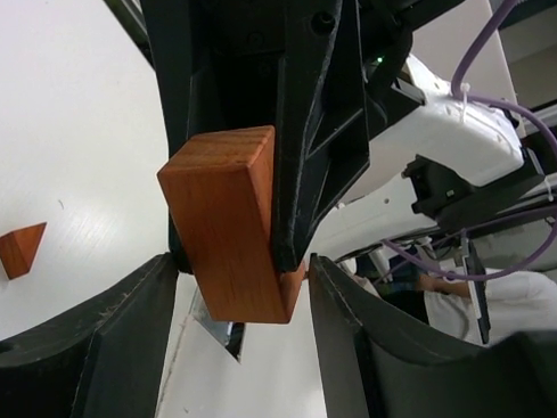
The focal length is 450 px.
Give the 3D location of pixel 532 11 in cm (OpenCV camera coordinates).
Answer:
(216.6, -168.3, 387.1)

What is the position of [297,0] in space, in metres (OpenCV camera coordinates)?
(0.006, -0.070, 0.150)

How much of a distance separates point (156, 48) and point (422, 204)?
1.339ft

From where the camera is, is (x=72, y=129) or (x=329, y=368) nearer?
(x=329, y=368)

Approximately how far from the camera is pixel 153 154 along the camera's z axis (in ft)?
2.251

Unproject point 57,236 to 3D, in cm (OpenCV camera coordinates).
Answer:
(-24.2, 3.0, 47.6)

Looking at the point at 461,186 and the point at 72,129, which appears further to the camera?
the point at 72,129

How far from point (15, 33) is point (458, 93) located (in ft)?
1.635

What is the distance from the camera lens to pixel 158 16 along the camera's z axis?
16.3 centimetres

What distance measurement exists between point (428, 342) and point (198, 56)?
0.132 m

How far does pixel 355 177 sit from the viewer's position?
0.182 meters

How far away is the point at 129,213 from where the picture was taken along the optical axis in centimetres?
59.2

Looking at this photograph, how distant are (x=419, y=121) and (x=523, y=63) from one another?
454.0cm

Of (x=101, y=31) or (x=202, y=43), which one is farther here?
(x=101, y=31)

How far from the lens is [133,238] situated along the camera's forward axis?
1.913ft

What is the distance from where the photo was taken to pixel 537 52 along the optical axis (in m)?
4.097

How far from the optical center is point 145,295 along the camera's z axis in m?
0.107

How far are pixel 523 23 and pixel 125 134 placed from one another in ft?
14.554

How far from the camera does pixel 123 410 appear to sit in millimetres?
91

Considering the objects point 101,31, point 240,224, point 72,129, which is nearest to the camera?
point 240,224

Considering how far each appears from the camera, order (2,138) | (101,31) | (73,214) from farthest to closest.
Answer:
(101,31) → (73,214) → (2,138)

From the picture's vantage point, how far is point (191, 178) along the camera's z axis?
12.6 centimetres

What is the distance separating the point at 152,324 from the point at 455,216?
1.469ft
